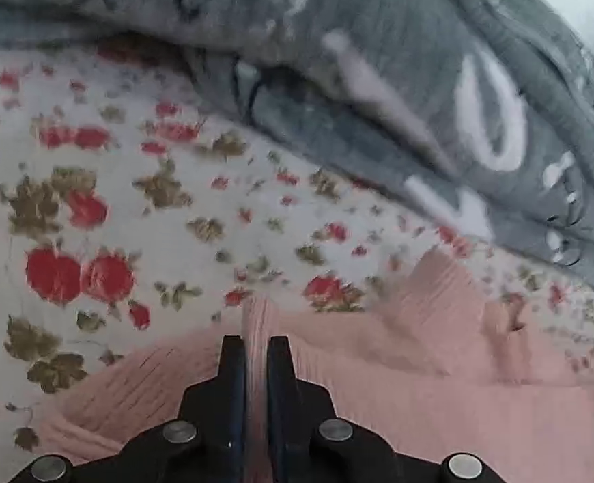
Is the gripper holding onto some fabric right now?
Yes, a fold of fabric is pinched between its jaws.
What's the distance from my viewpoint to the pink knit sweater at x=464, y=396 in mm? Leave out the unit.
184
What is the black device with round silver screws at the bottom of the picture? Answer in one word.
Gripper
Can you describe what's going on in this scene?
A black gripper is pinching a fold of a pink ribbed knit garment that lies on a white cloth printed with red flowers and green-brown leaves. Behind it is a bunched-up grey fabric with white and dark markings.
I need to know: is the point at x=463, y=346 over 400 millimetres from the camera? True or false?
False
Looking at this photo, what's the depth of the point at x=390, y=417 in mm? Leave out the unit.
159
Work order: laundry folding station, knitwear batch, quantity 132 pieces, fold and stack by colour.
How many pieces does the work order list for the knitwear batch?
The work order lists 132 pieces.
